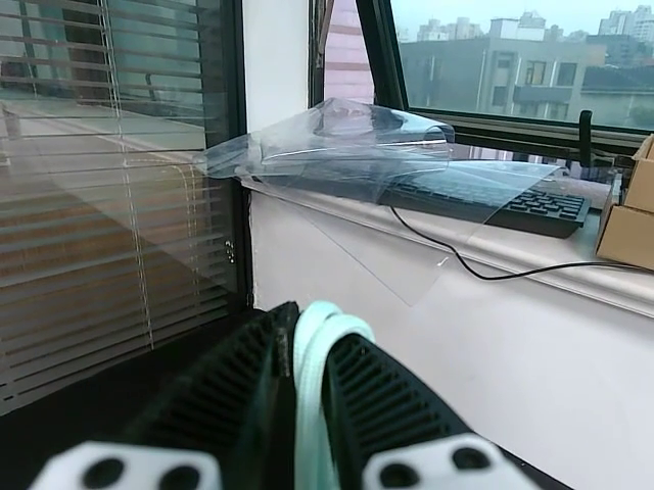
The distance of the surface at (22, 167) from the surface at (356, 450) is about 633mm.
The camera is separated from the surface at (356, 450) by 85mm.
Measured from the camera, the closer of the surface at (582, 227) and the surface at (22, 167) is the surface at (582, 227).
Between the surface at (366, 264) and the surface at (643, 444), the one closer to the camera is the surface at (643, 444).
